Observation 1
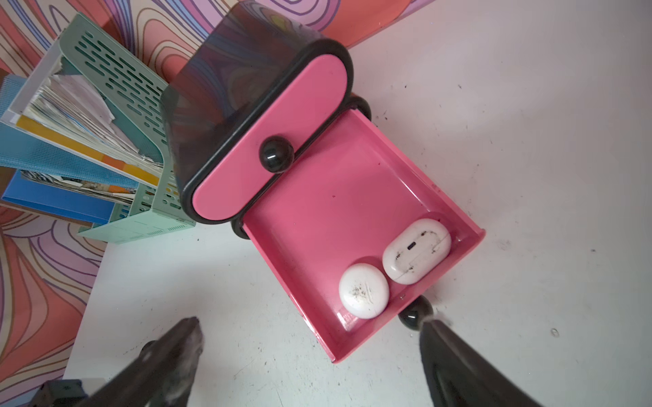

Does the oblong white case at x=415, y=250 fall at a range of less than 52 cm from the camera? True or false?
true
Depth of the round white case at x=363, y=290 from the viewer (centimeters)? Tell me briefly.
Approximately 22.3 cm.
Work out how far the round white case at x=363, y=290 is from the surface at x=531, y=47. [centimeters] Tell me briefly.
approx 34.8 cm
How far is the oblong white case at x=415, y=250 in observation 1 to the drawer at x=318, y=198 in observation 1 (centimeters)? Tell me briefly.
About 11.7 cm, straight-line.
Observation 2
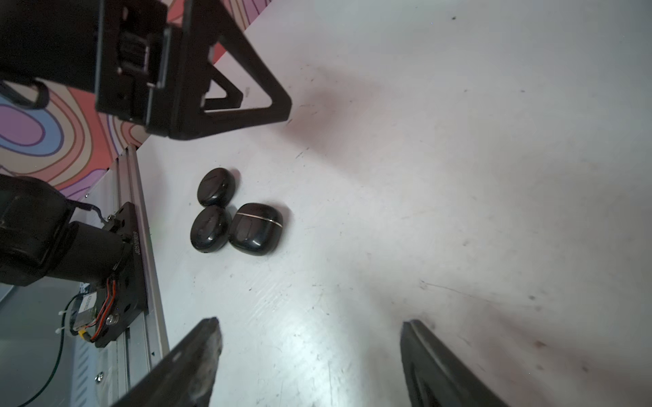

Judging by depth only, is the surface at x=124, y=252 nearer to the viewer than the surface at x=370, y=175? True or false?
false
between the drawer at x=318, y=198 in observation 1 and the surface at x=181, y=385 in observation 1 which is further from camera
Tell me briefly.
The more distant is the drawer at x=318, y=198 in observation 1.
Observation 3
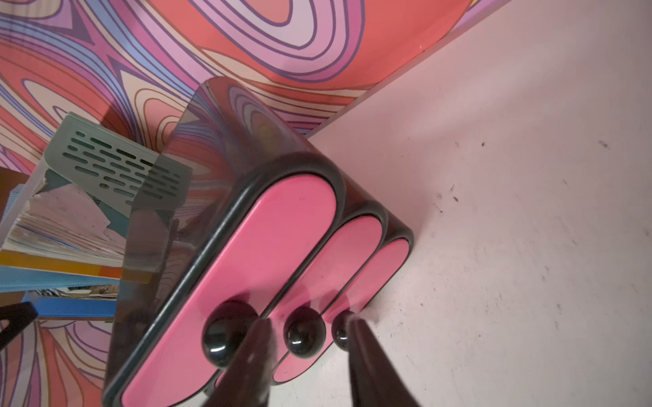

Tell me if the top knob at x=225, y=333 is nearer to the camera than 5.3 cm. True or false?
false
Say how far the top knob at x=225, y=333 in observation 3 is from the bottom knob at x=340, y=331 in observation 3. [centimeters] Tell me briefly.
I get 11.6 cm.
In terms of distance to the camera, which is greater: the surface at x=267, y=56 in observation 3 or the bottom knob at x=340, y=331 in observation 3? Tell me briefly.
The surface at x=267, y=56 in observation 3 is further.
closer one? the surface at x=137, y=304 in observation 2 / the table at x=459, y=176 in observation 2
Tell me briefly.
The table at x=459, y=176 in observation 2.
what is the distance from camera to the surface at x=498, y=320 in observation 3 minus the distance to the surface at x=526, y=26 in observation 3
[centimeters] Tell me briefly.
About -6.3 cm.
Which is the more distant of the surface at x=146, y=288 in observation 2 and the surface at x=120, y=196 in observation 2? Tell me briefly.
The surface at x=120, y=196 in observation 2 is farther.
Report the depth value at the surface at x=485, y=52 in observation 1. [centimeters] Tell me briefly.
I'd estimate 31.1 cm.
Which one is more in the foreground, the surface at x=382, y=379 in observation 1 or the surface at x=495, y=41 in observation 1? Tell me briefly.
The surface at x=382, y=379 in observation 1, it seems.
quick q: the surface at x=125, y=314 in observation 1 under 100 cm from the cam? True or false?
true
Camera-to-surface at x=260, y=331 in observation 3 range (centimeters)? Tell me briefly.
Somewhere near 8.4 cm.
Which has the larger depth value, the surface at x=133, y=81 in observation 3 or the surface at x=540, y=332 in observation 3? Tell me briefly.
The surface at x=133, y=81 in observation 3 is further away.
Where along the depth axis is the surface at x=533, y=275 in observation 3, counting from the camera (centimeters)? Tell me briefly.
Approximately 16.5 cm.
